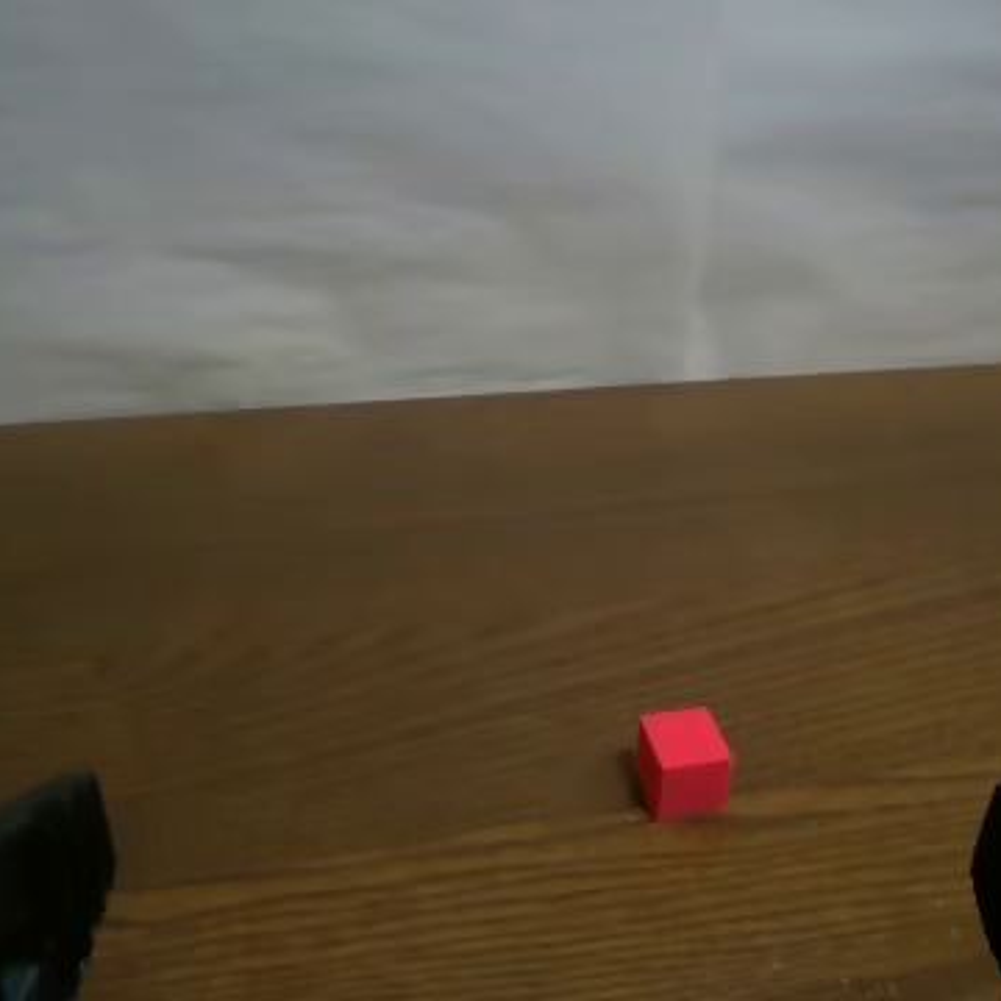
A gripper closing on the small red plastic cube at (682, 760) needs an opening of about 3.1 cm.
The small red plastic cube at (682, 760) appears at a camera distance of 30.9 cm.
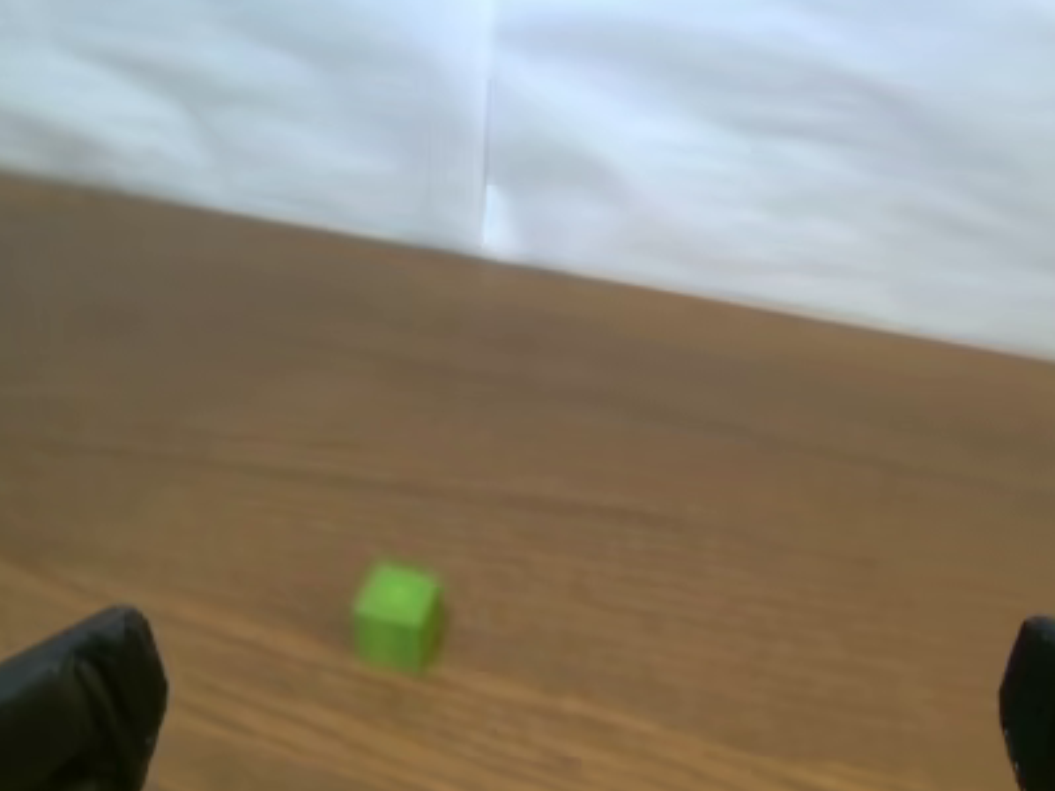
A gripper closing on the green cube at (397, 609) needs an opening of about 3.2 cm.
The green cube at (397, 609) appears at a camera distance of 32.8 cm.
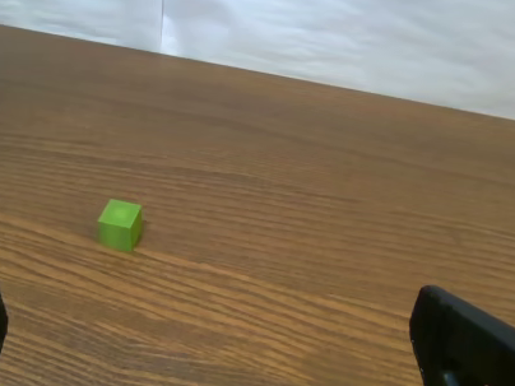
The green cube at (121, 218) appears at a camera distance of 32.0 cm.
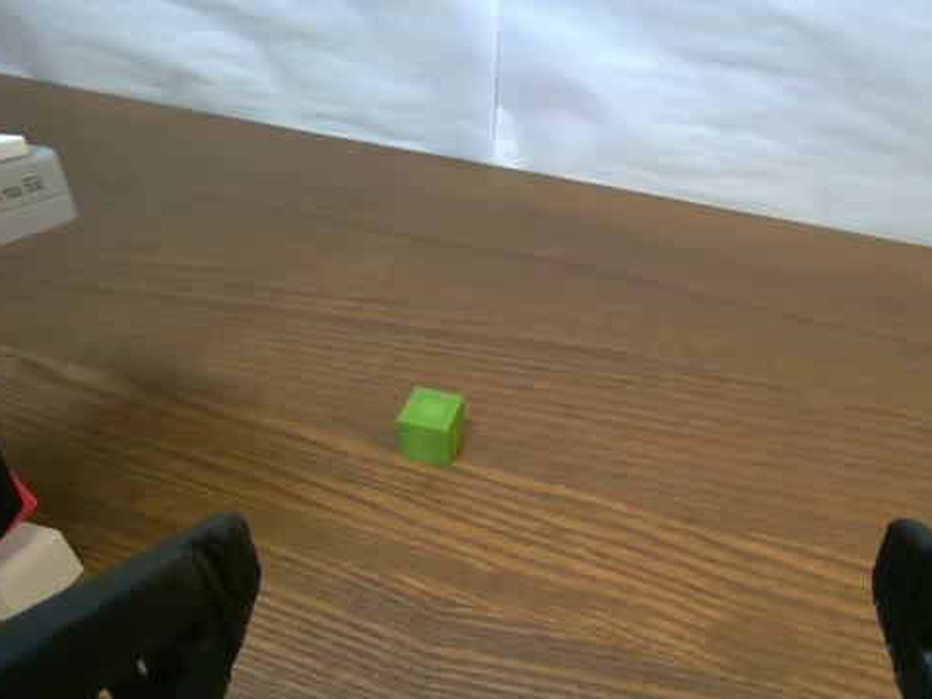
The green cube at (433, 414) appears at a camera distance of 32.0 cm.
